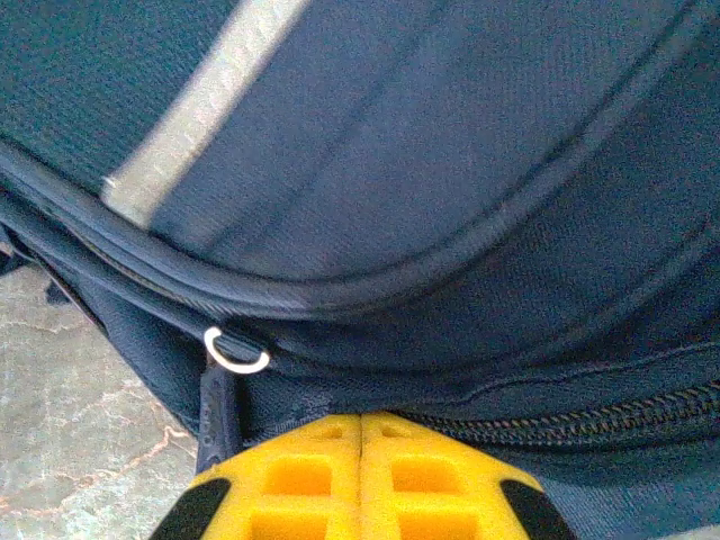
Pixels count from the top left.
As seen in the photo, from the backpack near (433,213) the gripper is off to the left.
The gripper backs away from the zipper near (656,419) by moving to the left.
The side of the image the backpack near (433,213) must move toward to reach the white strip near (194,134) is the left.
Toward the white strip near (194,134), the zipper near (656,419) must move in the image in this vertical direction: up.
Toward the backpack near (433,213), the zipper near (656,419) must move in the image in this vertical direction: up.
